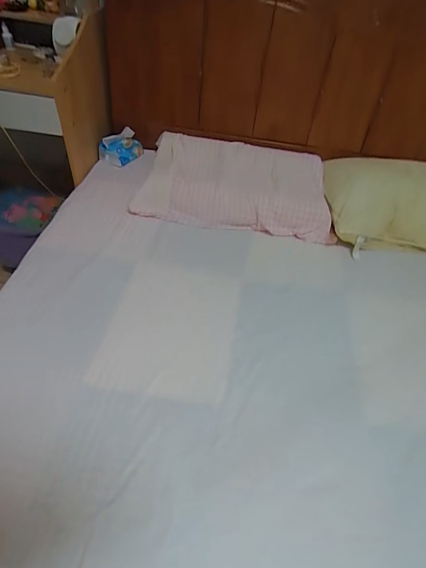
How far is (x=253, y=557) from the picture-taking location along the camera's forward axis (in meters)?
0.52

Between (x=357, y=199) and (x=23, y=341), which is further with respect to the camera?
(x=357, y=199)

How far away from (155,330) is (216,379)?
0.18 m

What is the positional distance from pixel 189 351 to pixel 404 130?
105.7 cm

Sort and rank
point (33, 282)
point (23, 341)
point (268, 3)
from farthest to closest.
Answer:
point (268, 3) > point (33, 282) > point (23, 341)

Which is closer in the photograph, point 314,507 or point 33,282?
point 314,507

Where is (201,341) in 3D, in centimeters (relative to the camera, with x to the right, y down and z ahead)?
(-2.5, 12.7, 73.4)

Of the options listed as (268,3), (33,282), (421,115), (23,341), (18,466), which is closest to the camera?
(18,466)

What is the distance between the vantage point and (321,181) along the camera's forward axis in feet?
3.37

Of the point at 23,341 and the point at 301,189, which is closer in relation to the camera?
the point at 23,341

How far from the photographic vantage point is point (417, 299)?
2.746 ft

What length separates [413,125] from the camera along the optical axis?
1126 millimetres

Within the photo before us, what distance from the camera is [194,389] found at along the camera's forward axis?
671 mm

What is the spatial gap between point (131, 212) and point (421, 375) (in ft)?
2.84

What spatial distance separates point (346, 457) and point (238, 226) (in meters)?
0.66

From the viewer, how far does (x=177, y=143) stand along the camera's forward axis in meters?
1.14

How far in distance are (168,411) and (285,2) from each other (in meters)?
1.17

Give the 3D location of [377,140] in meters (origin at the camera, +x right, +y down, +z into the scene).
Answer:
(0.572, -0.499, 1.154)

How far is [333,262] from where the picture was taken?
0.92m

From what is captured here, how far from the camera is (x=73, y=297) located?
822 mm

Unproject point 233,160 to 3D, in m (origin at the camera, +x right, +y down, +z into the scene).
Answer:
(0.066, -0.390, 1.049)

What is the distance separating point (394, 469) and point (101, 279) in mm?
781

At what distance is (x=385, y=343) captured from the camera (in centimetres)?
78.8
